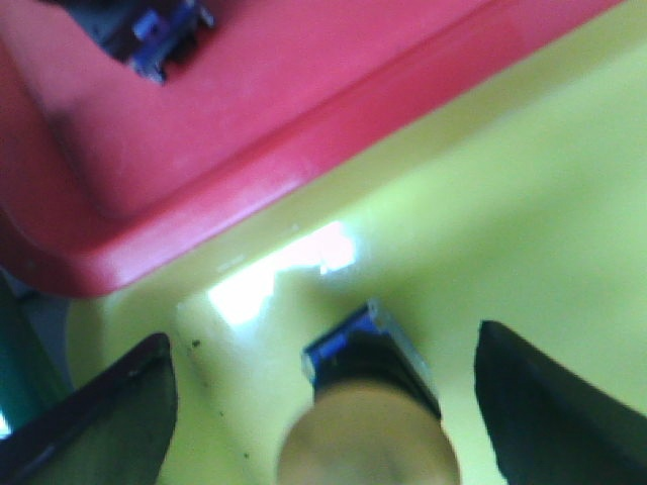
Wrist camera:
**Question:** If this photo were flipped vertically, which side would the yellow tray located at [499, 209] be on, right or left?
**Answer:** right

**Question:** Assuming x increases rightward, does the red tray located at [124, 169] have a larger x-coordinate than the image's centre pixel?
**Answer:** no

